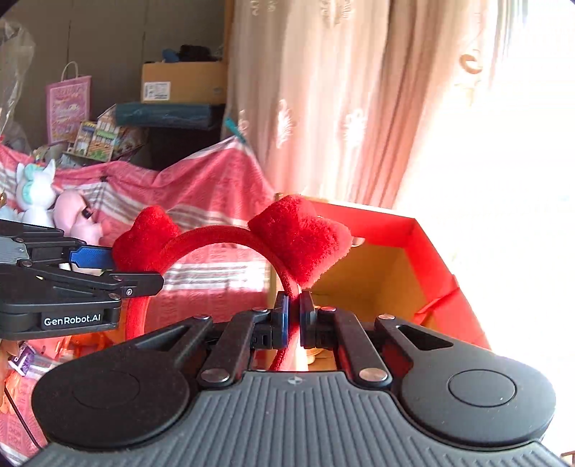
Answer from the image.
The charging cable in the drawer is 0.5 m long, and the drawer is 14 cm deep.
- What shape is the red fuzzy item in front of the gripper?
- A curved arch
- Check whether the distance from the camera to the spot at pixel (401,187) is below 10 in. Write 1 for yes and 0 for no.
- 0
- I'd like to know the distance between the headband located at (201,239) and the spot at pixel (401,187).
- 23.8 in
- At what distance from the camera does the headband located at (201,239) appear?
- 6.6 in
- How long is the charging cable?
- 0.5 m
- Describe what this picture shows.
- A black gripper is at a fuzzy red headband with two raised pieces, in front of an open box, with a plaid cloth, plush toys and pink curtains behind.
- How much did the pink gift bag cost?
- The photo doesn't show a price for the bag, so I can't tell.
